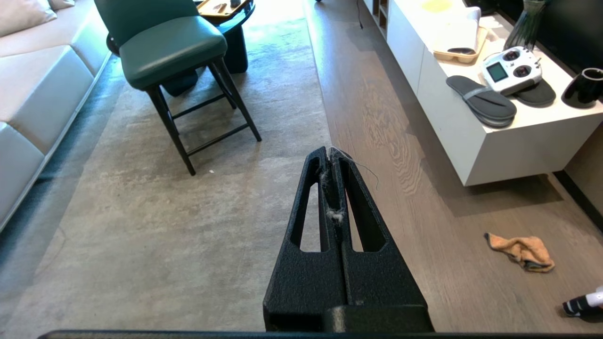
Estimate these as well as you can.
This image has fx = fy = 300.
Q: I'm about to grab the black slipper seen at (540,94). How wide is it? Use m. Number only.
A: 0.103
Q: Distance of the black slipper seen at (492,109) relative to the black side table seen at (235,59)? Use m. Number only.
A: 1.638
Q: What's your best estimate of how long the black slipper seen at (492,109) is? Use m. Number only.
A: 0.241
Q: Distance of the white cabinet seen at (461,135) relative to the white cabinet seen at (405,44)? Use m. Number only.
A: 0.709
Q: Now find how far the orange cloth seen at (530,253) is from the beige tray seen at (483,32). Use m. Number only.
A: 0.884
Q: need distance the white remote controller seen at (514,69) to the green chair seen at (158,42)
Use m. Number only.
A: 1.356
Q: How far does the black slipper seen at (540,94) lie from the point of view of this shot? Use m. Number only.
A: 0.992
